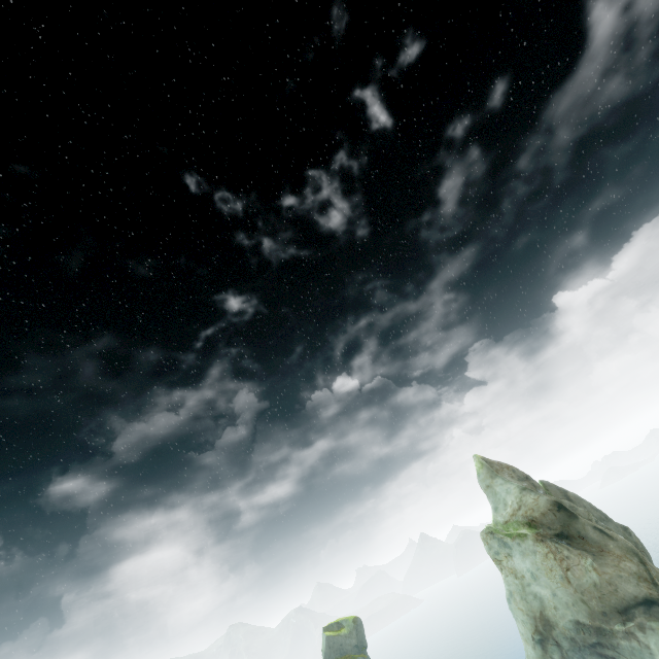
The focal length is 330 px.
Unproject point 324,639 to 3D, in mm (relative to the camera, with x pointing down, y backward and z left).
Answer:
(49700, -52750, 742)

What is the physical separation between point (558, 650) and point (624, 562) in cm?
927

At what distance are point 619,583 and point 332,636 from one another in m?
44.6

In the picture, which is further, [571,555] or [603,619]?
[571,555]

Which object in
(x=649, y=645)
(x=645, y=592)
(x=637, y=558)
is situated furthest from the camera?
(x=637, y=558)

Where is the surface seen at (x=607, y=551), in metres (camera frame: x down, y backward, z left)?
(19.76, -29.34, -24.71)

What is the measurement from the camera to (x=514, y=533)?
1294 inches

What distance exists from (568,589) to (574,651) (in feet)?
14.2

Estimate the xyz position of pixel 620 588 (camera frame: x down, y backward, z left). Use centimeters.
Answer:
(2123, -2702, -2385)

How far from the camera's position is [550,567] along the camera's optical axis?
29828 mm

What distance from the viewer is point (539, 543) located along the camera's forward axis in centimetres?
3125

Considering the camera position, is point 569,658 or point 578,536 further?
point 578,536

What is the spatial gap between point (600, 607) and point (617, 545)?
5.46 meters

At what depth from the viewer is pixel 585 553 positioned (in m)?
29.4

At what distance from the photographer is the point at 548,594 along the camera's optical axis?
29203 mm

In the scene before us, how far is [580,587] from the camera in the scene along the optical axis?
92.2 ft

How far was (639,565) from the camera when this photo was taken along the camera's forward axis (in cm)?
2798

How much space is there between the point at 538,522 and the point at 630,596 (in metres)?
7.42

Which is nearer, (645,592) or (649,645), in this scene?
(649,645)

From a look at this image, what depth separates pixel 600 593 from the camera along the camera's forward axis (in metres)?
27.3

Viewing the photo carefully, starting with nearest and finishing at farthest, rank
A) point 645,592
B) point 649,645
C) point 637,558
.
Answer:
1. point 649,645
2. point 645,592
3. point 637,558

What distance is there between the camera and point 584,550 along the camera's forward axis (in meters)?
29.8

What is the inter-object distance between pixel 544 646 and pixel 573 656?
205 centimetres
